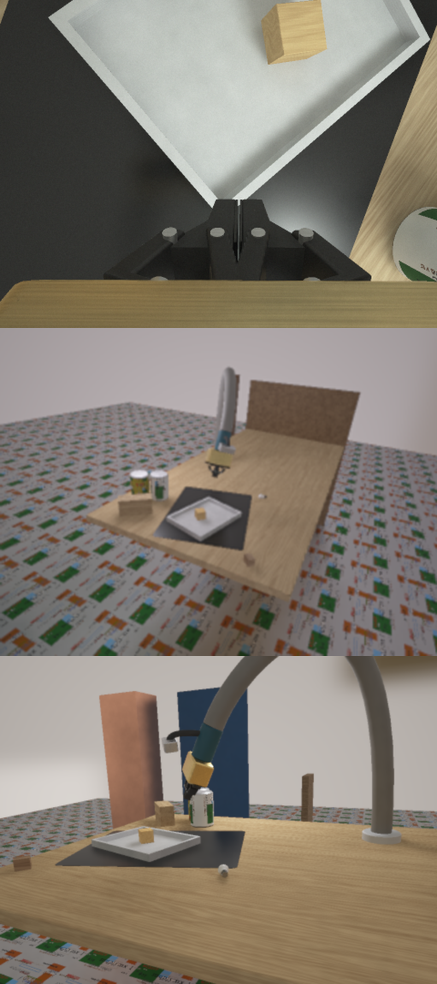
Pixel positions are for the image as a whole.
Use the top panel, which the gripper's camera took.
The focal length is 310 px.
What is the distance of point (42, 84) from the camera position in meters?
0.218

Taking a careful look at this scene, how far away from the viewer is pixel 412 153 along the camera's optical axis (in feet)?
0.910

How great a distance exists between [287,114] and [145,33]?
0.122 metres

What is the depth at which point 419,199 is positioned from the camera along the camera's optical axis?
0.284m

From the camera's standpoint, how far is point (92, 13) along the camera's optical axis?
21.2 centimetres

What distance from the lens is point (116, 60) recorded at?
8.71 inches

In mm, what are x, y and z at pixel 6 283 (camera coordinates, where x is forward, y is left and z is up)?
(227, 147, -83)

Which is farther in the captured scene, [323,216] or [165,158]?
[323,216]

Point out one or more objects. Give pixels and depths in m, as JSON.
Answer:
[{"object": "cube", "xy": [293, 31], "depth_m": 0.207}, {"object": "tray", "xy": [232, 79], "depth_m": 0.237}]

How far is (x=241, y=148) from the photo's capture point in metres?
0.244

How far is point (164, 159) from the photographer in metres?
0.237

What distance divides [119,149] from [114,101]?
0.035 meters

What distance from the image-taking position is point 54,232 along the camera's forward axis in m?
0.229

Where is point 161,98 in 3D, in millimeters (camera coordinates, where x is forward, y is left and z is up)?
(229, 41, 48)

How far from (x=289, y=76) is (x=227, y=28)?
2.37 inches

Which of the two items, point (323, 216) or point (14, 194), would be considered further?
point (323, 216)

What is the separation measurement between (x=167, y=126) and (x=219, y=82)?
0.052 meters
